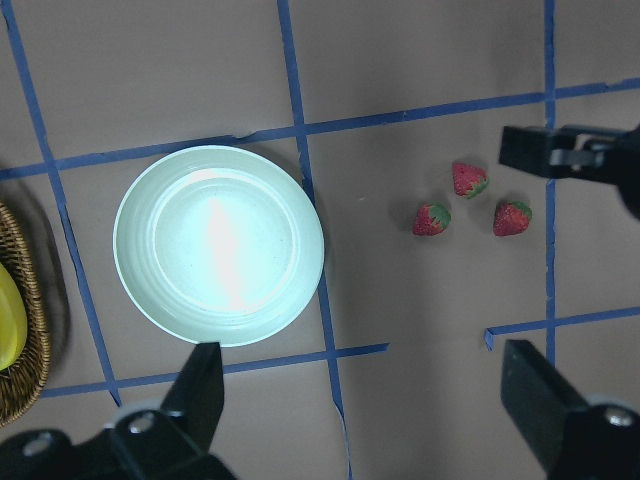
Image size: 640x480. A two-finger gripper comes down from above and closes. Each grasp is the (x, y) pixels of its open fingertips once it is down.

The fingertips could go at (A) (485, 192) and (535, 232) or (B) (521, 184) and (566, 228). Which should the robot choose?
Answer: A

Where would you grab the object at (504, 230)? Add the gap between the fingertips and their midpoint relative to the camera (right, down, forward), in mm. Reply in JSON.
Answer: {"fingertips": [[476, 206], [540, 225]], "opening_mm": 69, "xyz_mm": [179, -22, 464]}

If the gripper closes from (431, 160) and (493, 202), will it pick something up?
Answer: Yes

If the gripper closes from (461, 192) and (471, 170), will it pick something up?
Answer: No

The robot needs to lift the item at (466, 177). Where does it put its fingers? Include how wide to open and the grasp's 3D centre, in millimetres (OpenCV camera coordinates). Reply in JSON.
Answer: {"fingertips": [[454, 205], [478, 156]], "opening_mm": 51, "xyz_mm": [134, -55, 453]}

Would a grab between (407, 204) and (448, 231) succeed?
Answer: Yes

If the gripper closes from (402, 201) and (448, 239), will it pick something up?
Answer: Yes

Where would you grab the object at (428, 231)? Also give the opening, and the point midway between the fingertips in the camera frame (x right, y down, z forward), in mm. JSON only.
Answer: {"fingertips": [[408, 204], [445, 233]], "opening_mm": 49, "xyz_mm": [98, -19, 461]}

